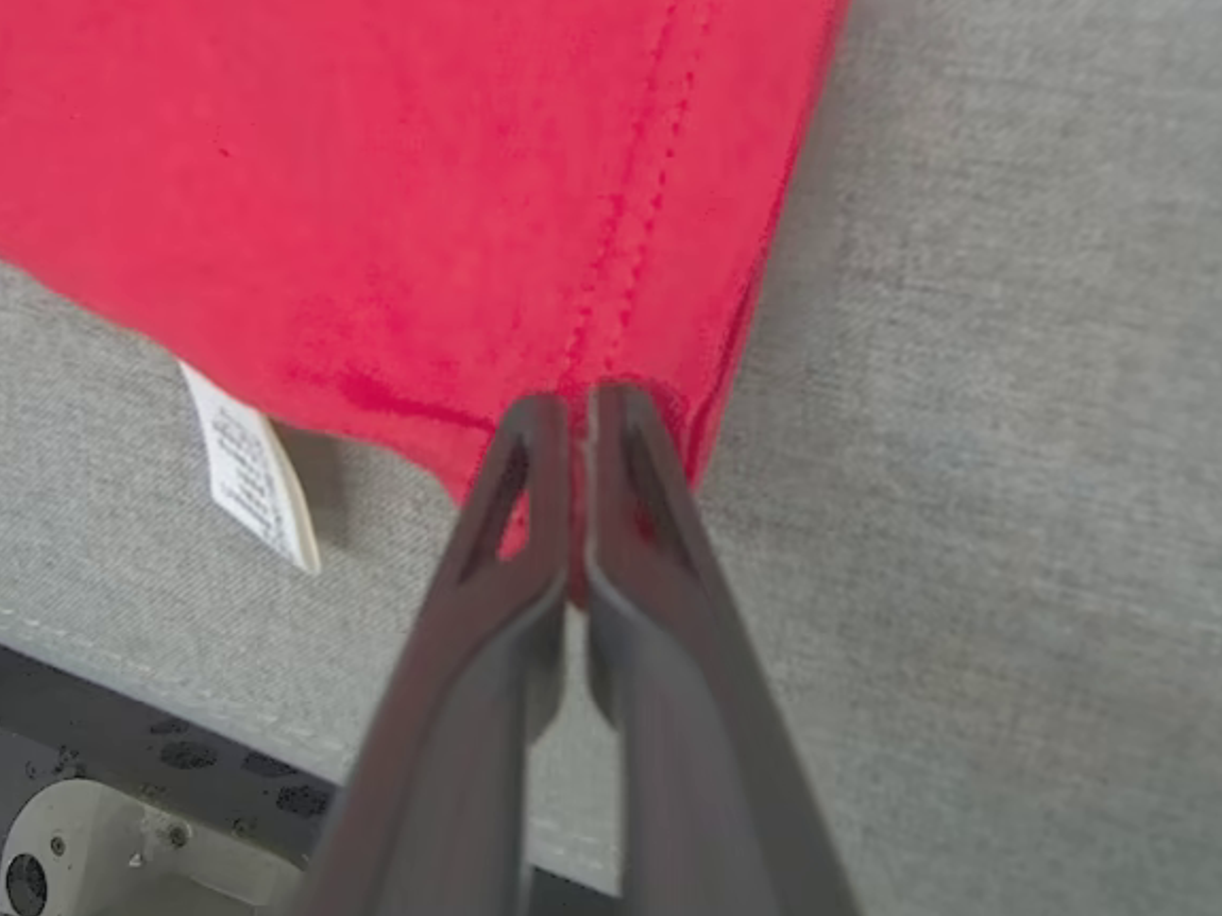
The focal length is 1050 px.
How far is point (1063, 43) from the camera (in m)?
0.109
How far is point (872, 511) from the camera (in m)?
0.113
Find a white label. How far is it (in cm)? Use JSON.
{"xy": [247, 462], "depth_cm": 14.2}
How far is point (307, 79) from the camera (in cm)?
13.8
